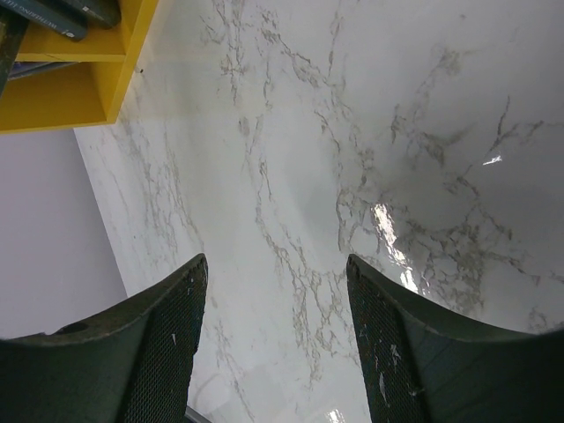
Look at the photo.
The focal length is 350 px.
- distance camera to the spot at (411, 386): 8 cm
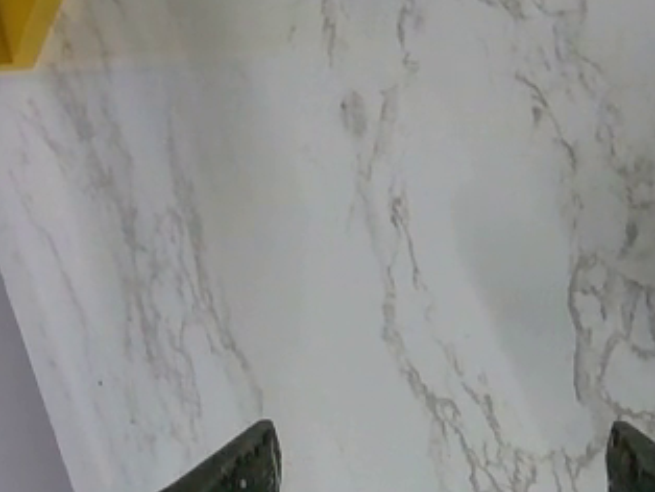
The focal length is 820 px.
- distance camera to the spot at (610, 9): 15 cm
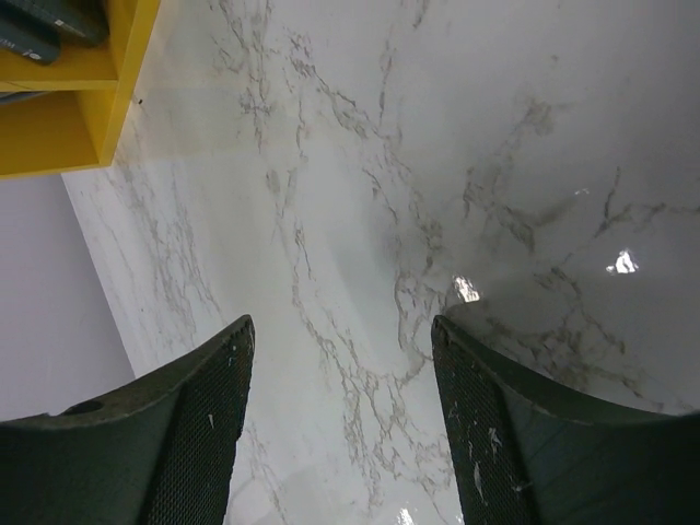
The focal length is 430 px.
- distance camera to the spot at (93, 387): 77 cm
